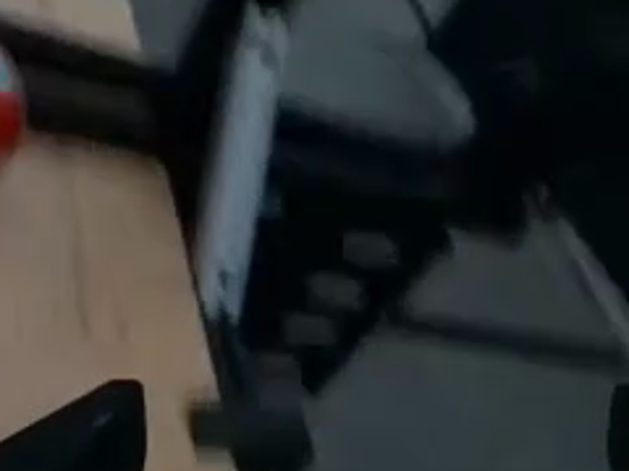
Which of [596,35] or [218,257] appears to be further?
[596,35]

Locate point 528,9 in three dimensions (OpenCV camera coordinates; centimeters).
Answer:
(68.1, -72.1, 275.0)

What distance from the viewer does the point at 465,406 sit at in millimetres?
1830

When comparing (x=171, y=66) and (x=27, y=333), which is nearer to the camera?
(x=27, y=333)

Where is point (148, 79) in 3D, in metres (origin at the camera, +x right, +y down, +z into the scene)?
(-0.096, -0.090, 0.495)

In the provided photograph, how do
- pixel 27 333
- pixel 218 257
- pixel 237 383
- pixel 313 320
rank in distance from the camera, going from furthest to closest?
pixel 313 320
pixel 218 257
pixel 237 383
pixel 27 333

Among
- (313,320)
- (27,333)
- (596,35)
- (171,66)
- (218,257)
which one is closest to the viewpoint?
(27,333)

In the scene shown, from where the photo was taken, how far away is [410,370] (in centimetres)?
182.6

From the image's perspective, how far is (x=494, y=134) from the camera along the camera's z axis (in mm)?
596

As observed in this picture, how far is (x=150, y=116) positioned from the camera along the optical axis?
0.49m

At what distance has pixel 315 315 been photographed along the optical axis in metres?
0.60

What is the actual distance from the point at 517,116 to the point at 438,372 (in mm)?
1355

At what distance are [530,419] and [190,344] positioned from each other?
165.5cm

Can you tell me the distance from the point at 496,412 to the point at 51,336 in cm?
163.4

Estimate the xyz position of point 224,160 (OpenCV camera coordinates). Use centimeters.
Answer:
(-4.7, -3.8, 44.1)

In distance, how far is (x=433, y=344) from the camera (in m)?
1.94

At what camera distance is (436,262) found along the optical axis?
1.969 ft

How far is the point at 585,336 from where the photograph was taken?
2306 mm

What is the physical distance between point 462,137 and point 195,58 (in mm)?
239

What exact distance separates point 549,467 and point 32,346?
1663 millimetres

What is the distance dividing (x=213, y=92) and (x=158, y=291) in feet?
0.37

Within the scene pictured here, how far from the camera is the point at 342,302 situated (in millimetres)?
596

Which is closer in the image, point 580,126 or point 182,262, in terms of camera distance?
point 182,262
